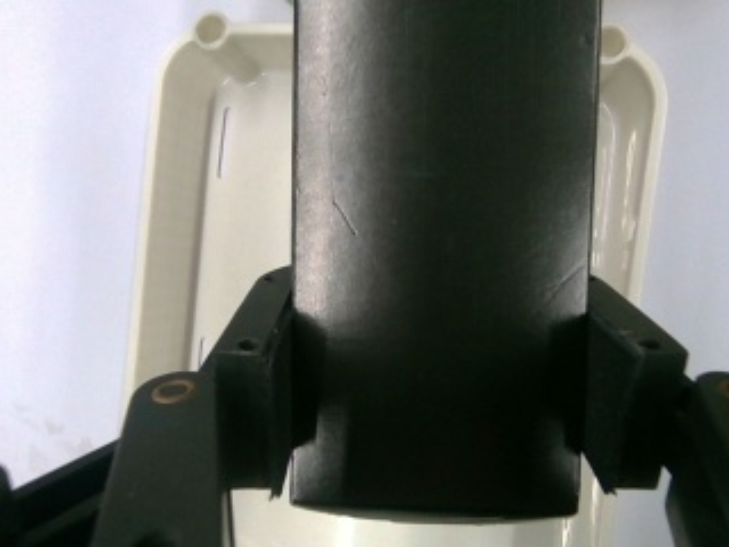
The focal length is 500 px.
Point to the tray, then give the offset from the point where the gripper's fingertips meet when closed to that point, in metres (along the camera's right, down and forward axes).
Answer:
(185, 229), offset (-0.098, -0.029, 0.129)

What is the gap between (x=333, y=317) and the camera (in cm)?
8.4

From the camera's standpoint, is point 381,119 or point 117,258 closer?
point 381,119

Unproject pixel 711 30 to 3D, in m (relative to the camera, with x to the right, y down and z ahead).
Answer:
(0.151, -0.105, 0.210)

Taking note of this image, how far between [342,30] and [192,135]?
0.177 m

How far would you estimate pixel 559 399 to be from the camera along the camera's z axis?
8.1 cm

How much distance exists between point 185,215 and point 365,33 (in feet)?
0.594

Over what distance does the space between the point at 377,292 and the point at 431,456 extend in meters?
0.029

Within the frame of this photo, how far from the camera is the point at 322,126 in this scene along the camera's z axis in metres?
0.084

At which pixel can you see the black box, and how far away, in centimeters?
[440, 229], 8.2 centimeters

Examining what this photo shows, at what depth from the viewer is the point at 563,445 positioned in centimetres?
8.1

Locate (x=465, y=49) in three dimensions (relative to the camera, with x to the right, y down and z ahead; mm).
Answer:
(17, -37, 81)

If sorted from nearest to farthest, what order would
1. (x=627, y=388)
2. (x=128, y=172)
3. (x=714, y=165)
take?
(x=627, y=388) → (x=714, y=165) → (x=128, y=172)

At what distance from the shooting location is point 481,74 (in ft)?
0.265

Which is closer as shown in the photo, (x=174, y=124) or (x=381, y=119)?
(x=381, y=119)

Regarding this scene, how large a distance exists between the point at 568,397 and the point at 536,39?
5.9 cm

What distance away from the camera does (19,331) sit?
27.3 centimetres

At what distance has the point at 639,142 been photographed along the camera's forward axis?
19.4cm

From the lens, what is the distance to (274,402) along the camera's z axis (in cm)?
7.6
